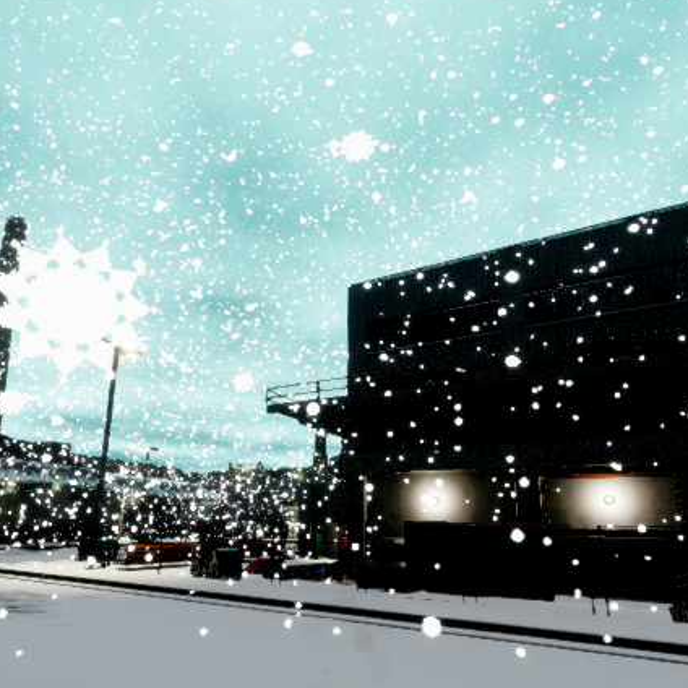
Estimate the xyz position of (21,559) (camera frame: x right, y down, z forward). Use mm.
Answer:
(-18809, 12570, 27935)

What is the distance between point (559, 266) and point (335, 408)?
12047mm

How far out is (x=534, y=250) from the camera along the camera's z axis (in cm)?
2529

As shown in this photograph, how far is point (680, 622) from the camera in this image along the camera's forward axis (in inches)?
484

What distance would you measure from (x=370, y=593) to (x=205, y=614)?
6258 millimetres

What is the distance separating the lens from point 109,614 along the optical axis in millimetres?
11823

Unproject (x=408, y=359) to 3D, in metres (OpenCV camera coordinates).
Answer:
(3.16, 0.90, 26.55)

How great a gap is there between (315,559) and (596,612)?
71.6 feet

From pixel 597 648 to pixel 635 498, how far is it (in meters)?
12.3

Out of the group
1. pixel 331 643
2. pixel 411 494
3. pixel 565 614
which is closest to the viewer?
pixel 331 643

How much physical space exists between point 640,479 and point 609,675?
14.2 meters

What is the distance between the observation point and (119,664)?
757cm

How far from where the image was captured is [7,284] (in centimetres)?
61

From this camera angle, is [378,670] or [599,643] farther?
[599,643]

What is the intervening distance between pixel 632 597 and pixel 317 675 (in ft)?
47.1

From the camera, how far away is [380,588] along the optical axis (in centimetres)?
1795

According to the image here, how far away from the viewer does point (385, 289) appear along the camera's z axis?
28.5m

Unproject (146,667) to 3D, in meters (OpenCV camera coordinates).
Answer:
(-3.08, 5.07, 7.47)

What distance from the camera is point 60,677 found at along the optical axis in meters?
6.80

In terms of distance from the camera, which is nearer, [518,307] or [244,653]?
[244,653]

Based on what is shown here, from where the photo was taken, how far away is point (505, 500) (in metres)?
22.3

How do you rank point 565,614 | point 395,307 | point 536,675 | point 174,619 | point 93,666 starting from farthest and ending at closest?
1. point 395,307
2. point 565,614
3. point 174,619
4. point 536,675
5. point 93,666

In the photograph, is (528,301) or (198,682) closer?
(198,682)
